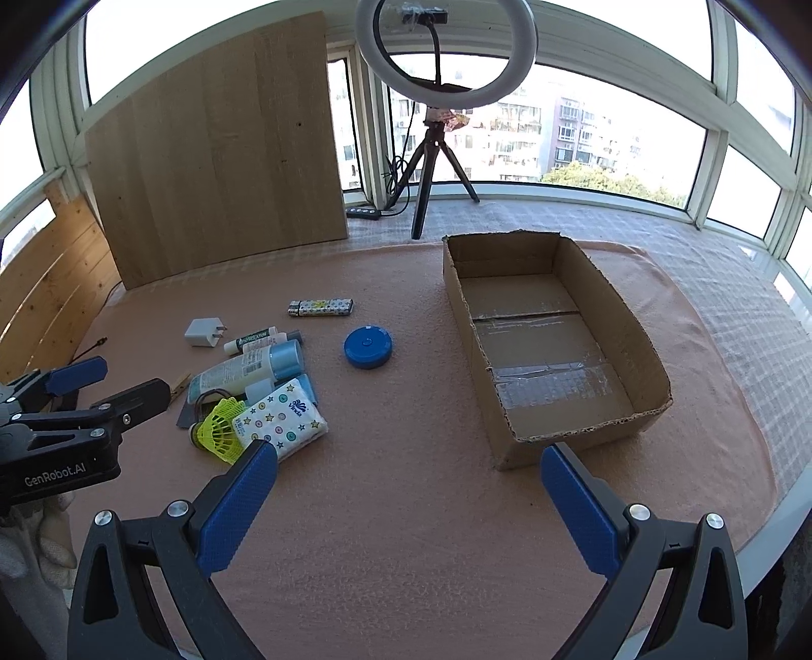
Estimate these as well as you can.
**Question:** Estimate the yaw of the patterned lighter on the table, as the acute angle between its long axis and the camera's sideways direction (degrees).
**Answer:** 4

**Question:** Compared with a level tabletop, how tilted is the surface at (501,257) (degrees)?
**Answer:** 80

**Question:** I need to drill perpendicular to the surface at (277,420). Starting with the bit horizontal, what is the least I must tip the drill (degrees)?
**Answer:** 76

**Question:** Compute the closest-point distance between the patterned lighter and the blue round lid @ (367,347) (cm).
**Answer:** 4

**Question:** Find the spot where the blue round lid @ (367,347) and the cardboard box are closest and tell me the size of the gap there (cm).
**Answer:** 7

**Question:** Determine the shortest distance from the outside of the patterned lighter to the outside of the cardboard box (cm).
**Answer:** 11

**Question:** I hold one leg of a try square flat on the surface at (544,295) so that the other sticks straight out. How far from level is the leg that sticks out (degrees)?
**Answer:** 88

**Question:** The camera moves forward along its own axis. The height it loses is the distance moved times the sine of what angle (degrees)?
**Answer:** 46

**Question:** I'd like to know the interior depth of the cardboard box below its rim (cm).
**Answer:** 6

